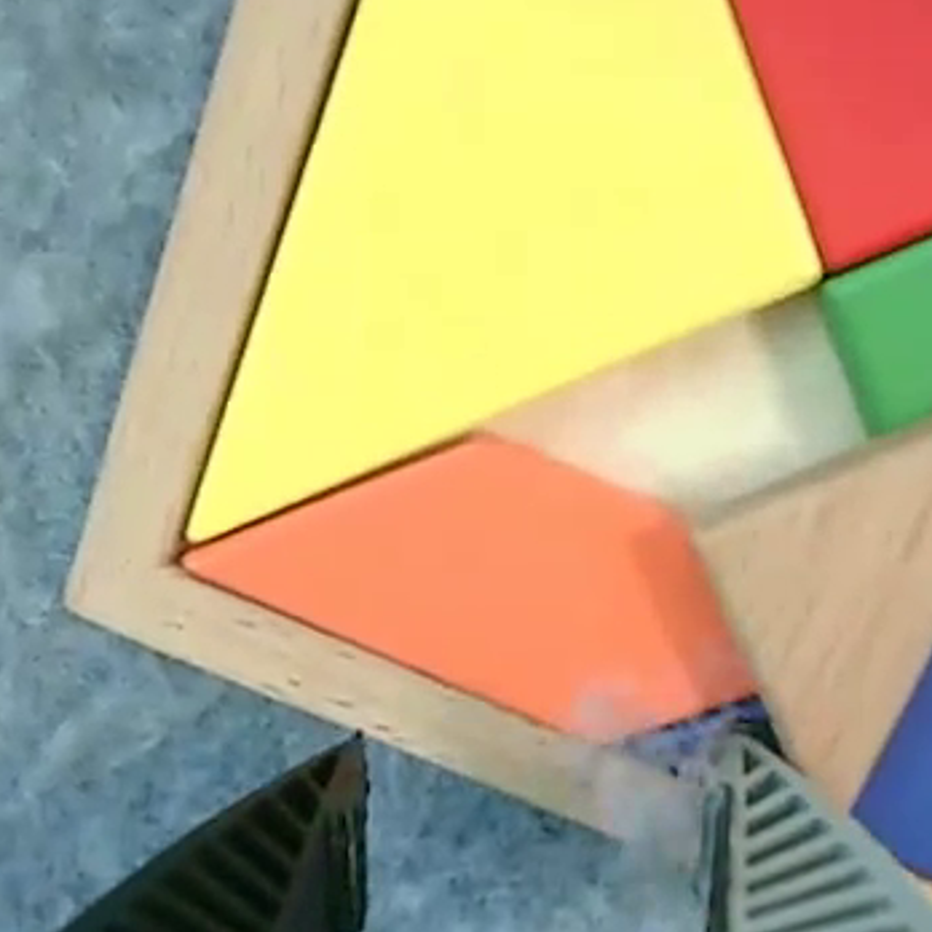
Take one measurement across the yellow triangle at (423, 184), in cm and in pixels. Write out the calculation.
True size ≈ 3.9 cm
Edges: (354, 19), (514, 402)
Apparent size = √((514 − 354)² + (402 − 19)²) = 415 px
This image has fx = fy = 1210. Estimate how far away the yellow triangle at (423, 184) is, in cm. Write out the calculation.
Distance = focal length × true size / apparent size = 1210 × 3.9 / 415 = 11.4 cm
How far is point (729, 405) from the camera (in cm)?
12.3
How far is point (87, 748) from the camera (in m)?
0.149
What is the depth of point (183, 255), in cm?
12.3
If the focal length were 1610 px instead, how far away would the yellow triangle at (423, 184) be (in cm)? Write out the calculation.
Distance = focal length × true size / apparent size = 1610 × 3.9 / 415 = 15.1 cm
